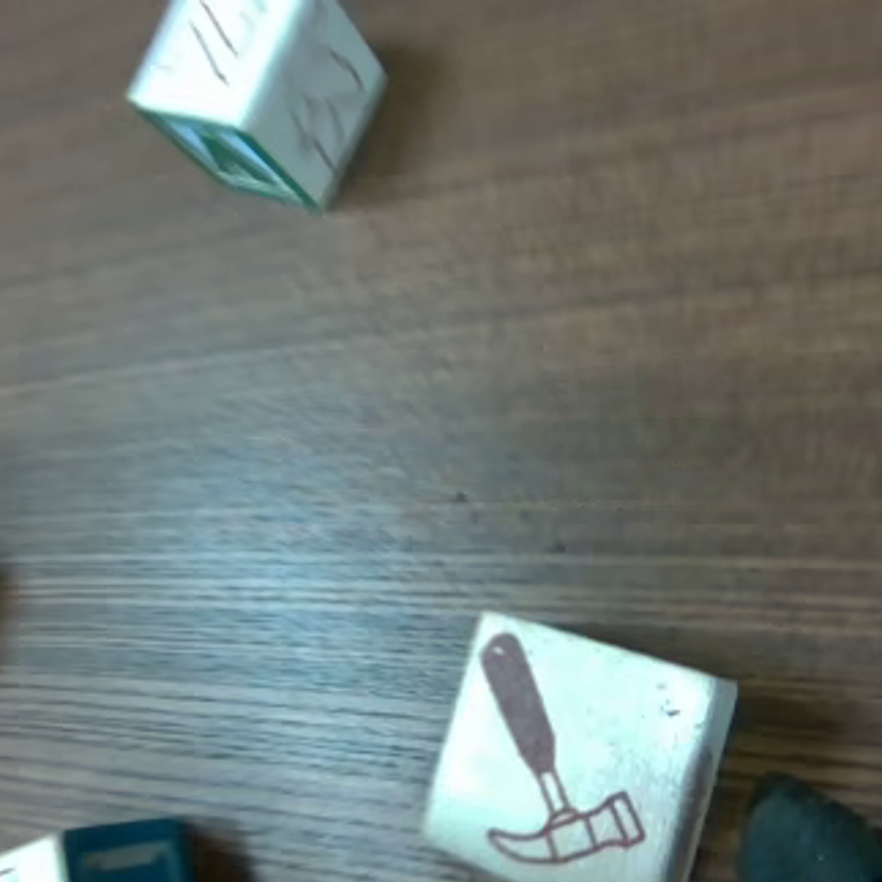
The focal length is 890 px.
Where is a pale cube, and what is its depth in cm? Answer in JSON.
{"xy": [582, 746], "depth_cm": 10.4}
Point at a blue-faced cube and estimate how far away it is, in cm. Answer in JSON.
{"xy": [263, 80], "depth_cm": 15.2}
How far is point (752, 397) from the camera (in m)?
0.132
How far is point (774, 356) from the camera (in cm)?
13.2
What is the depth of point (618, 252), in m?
0.147
